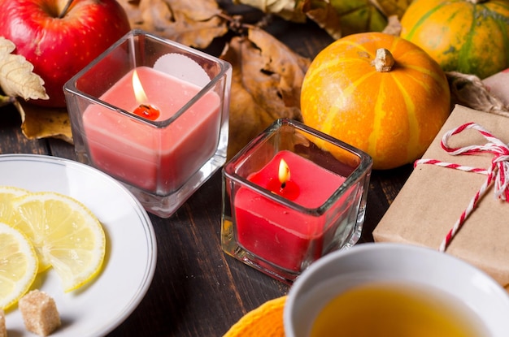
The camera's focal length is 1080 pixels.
<question>Is the orange pumpkin near [377, 96] small enough across to fit a 20 centimetres opening?</question>
<answer>Yes.</answer>
<question>How wide is the square glass candle holder near [152, 118], for grasping purposes? Report lengths in cm.</question>
<answer>8.7 centimetres.</answer>
<question>I'd like to know the width of the pink wax candle near [150, 141]. Report lengths in cm.</question>
<answer>6.5 centimetres.</answer>
